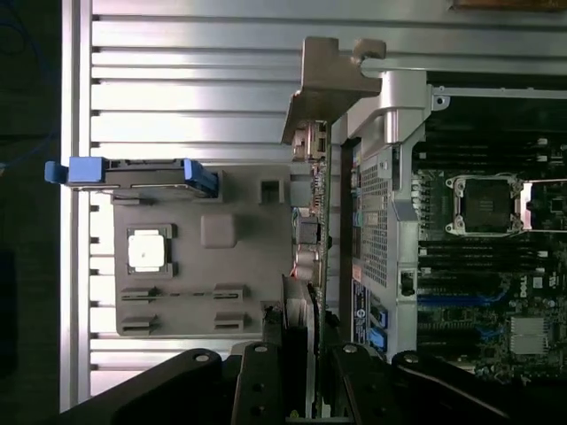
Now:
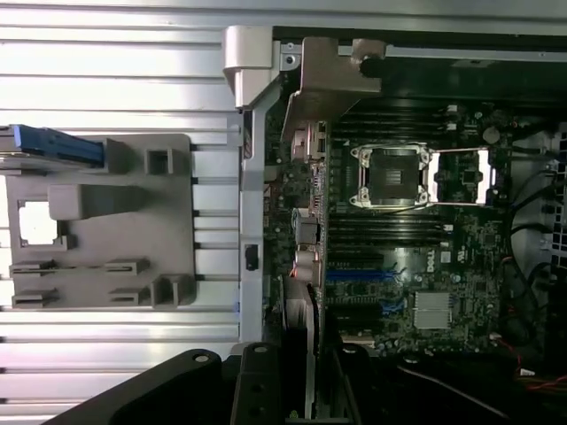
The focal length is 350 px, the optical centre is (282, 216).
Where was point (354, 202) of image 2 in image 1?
[450, 230]
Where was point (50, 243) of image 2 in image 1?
[157, 270]
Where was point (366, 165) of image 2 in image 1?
[460, 194]
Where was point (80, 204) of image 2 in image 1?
[234, 233]
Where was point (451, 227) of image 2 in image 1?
[546, 253]
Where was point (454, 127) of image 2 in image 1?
[545, 158]
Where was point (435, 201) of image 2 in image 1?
[528, 228]
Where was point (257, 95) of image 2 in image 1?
[411, 132]
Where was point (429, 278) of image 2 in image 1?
[522, 303]
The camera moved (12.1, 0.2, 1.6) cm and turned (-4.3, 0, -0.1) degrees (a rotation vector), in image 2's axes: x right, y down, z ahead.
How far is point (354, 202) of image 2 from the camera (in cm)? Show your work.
Same point in image 1: (450, 230)
Lens distortion: small
Without the rotation = (450, 230) rotated by (4.3, 0, 0.1) degrees = (450, 204)
Shift in x = 450 - 354 = 96 px
Pixels from centre = 450 - 282 = 168 px
Depth = (focal length * move right - pixels from centre * move ahead) / shift = (350 * 12.1 - 168 * 1.6) / 96 = (4235 - 268.8) / 96 = 3966.2 / 96 = 41.3 cm
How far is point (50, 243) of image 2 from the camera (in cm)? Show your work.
Same point in image 1: (157, 270)
Lens distortion: small
Without the rotation = (157, 270) rotated by (4.3, 0, 0.1) degrees = (158, 243)
Shift in x = 158 - 50 = 108 px
Pixels from centre = 158 - 282 = -124 px
Depth = (focal length * move right - pixels from centre * move ahead) / shift = (350 * 12.1 - (-124) * 1.6) / 108 = (4235 - (-198.4)) / 108 = 4433.4 / 108 = 41.0 cm
